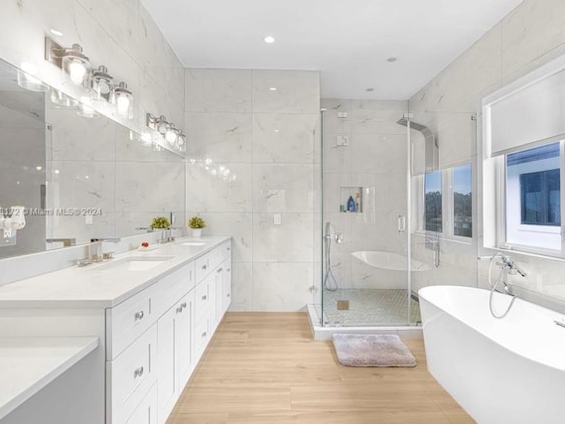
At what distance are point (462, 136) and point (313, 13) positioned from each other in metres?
1.78

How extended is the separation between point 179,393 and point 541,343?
2.22 m

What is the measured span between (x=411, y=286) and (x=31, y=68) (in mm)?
3349

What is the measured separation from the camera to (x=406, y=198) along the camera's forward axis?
10.3 feet

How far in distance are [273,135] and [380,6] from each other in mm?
1634

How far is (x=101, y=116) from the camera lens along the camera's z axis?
2.05m

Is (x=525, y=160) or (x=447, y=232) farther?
(x=447, y=232)

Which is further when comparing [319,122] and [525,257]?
[319,122]

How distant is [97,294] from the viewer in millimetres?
1141

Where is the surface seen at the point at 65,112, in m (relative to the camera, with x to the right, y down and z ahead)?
(-1.16, -0.53, 1.71)

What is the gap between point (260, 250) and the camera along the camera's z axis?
3.66 meters

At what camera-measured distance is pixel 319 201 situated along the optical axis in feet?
11.2

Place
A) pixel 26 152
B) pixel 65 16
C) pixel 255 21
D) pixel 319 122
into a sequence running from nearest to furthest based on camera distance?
pixel 26 152 → pixel 65 16 → pixel 255 21 → pixel 319 122

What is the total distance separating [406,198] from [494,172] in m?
0.77

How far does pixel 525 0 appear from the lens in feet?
7.68

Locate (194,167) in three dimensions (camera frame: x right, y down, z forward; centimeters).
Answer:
(-102, -52, 368)

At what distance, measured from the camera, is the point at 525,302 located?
6.79ft

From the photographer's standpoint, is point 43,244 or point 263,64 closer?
point 43,244

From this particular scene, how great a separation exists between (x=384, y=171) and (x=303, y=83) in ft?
4.72

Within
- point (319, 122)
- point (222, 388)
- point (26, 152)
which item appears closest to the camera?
point (26, 152)

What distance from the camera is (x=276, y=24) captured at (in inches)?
111

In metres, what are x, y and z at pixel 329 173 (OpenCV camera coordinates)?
(0.48, -0.40, 3.23)

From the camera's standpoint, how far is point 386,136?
3.14 meters
